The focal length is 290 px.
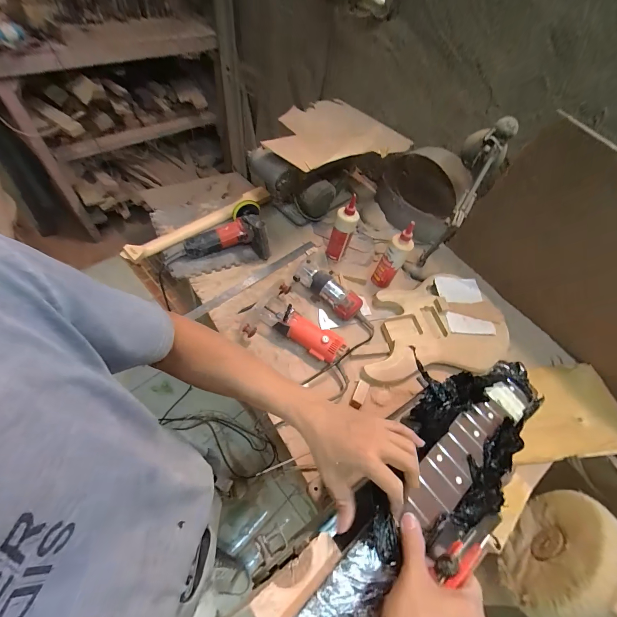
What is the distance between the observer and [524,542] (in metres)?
0.674

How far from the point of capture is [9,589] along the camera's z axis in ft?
0.516

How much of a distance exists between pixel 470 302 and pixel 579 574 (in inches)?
25.21

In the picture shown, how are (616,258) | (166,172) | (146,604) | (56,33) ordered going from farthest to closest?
(166,172)
(56,33)
(616,258)
(146,604)

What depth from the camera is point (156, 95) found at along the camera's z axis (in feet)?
4.475

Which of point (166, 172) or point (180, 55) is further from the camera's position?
point (166, 172)

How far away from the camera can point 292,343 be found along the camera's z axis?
0.797 metres

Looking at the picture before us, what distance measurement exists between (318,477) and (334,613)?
12.95 inches

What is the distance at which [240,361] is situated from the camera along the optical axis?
39.7cm

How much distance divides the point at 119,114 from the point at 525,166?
63.24 inches

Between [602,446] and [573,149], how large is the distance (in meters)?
0.764

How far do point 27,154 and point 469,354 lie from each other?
191.0 cm

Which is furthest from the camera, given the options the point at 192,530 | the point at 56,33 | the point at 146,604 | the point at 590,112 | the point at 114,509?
the point at 56,33

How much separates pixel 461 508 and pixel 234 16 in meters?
1.818

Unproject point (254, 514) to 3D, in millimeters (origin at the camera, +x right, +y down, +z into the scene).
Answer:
(-211, 813, 1154)

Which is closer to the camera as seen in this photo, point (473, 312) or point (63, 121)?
point (473, 312)

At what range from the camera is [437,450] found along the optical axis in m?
0.399

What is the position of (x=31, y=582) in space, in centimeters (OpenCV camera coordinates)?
(-16.0, 15.8, 16.9)

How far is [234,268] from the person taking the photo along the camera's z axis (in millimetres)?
896

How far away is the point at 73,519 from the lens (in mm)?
191

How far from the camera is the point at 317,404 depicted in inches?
15.02

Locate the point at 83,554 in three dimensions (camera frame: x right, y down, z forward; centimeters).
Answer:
(-15.6, 17.0, 20.3)

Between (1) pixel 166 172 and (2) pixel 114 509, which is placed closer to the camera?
(2) pixel 114 509
